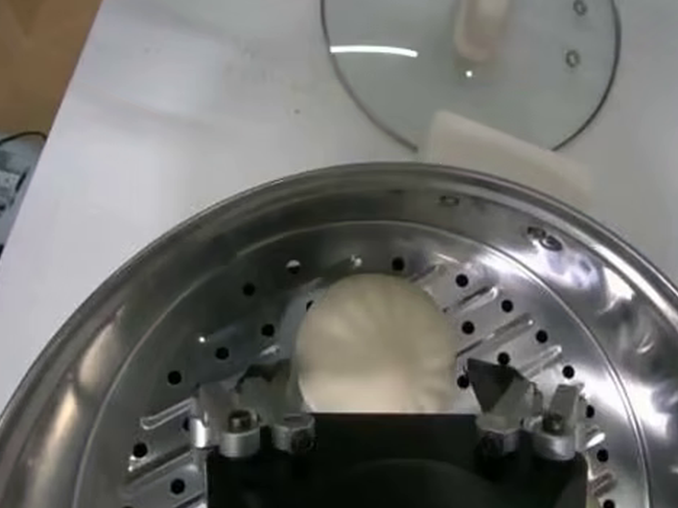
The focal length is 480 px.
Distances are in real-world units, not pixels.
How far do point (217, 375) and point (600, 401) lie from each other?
0.195m

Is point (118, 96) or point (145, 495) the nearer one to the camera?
point (145, 495)

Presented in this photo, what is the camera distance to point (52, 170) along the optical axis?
0.393 meters

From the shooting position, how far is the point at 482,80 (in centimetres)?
42.9

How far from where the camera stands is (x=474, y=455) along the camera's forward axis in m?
0.147

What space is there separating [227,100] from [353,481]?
35.2cm

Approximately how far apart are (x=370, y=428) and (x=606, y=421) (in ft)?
0.490

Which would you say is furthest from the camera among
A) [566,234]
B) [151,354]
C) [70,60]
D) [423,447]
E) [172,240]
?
[70,60]

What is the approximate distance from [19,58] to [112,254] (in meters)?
1.061

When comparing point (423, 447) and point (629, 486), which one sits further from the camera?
point (629, 486)

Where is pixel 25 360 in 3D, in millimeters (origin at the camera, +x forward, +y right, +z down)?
(369, -239, 81)

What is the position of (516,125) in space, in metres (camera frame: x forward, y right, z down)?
(0.425, 0.161, -0.117)

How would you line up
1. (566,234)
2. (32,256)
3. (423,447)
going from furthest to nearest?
(32,256), (566,234), (423,447)

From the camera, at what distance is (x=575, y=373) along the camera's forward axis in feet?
0.791

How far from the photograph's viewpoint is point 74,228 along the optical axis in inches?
15.20

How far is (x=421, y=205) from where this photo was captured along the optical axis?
213 mm

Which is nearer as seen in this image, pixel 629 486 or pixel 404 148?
pixel 629 486

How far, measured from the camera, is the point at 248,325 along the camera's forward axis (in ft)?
0.792

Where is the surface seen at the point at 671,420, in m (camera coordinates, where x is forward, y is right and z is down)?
(0.206, 0.150, 0.075)

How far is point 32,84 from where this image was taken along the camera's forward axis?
3.740 ft

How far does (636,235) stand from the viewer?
0.420 m

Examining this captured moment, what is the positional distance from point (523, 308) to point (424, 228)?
71 mm

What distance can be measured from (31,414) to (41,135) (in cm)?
97.5
